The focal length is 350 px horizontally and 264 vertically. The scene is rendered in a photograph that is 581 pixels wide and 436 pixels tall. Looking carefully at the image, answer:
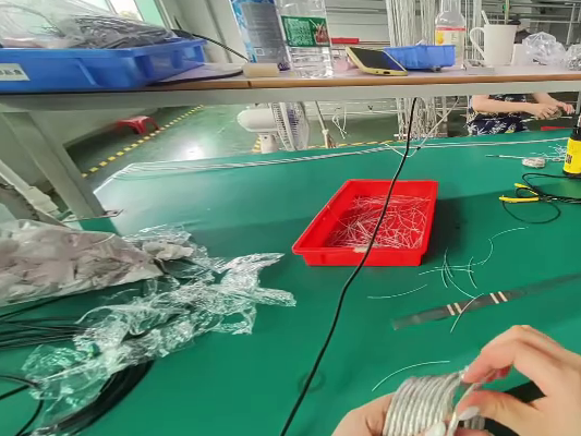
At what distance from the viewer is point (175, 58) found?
67.6 centimetres

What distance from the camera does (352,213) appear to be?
2.986ft

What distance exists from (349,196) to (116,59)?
56.1cm

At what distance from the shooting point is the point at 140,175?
146.2cm

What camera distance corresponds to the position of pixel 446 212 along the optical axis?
0.843m

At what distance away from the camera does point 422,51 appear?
0.574 m

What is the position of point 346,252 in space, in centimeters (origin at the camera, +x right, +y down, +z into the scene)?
(9.9, 9.0, 73.3)

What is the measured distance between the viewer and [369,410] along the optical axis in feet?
0.893

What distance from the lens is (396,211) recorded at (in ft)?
2.903

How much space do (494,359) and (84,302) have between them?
74.9 centimetres

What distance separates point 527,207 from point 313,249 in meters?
0.531

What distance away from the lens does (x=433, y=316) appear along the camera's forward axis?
0.566 meters

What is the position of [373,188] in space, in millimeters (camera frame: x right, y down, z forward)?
(193, -96, 946)

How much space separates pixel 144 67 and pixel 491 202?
0.755m

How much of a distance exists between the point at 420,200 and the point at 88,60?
661 millimetres

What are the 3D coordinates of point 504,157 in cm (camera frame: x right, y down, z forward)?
(69.5, -26.4, 107.3)

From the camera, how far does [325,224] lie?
2.787ft
